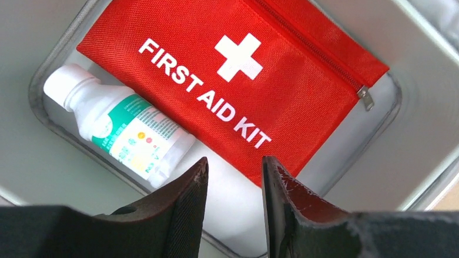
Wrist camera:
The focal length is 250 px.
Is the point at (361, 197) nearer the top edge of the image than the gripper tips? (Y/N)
N

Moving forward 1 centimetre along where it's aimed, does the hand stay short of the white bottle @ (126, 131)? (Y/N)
Y

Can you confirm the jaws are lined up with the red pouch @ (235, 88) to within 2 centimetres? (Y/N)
Y

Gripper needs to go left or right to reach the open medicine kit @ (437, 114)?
right

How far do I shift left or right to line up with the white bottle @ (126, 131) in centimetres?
left: 7.3

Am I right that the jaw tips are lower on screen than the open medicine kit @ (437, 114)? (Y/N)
Y

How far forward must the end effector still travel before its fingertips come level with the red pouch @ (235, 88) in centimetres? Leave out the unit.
5.9

